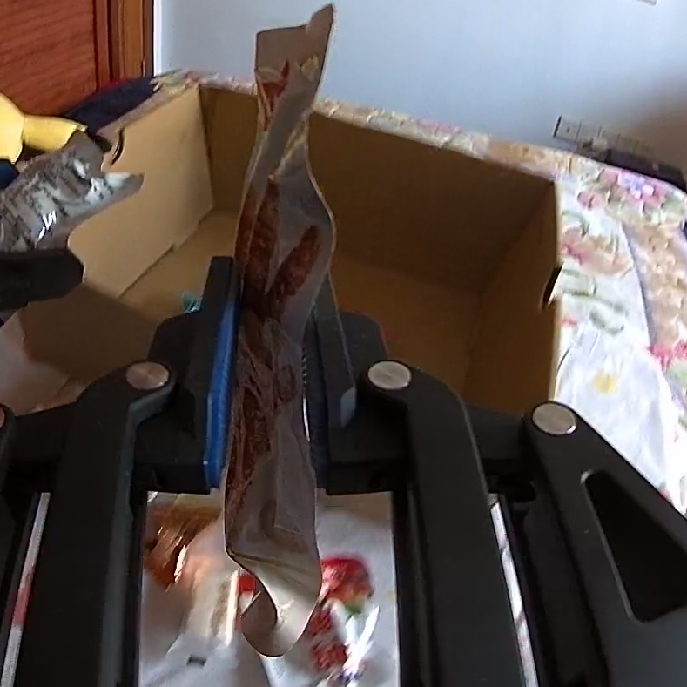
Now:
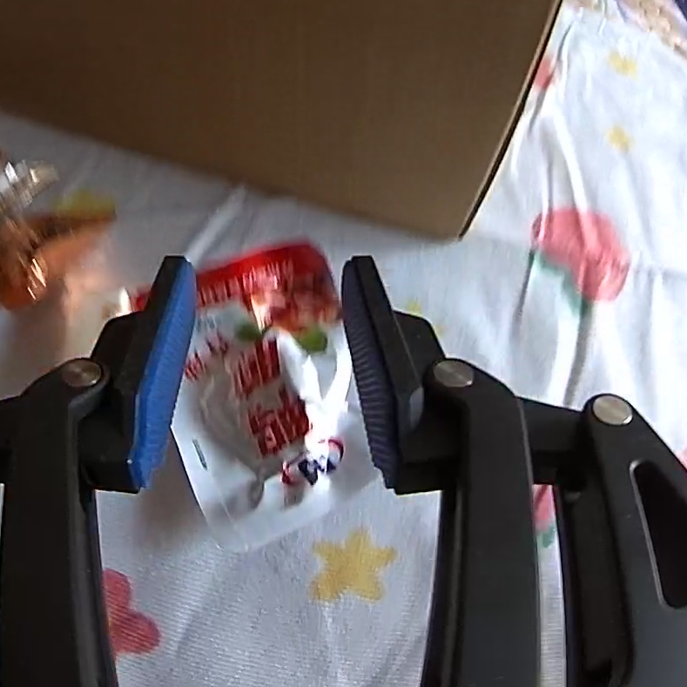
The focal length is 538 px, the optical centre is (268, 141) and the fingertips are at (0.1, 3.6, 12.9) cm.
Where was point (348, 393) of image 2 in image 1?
[373, 633]
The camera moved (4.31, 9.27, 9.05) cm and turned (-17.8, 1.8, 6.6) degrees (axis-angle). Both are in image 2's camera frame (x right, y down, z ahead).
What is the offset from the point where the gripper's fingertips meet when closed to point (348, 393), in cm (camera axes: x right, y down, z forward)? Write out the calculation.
Match in image 1: (373, 633)
Lens distortion: too large to triangulate
Depth by eye ≈ 14.7 cm
Right of the camera ≈ 2.4 cm
Down from the camera ≈ 7.5 cm
From the fingertips = (right, down, depth) - fingertips = (2.4, 7.5, 14.7) - (0.1, 3.6, 12.9) = (2.3, 3.9, 1.8) cm
Between the fingers? no
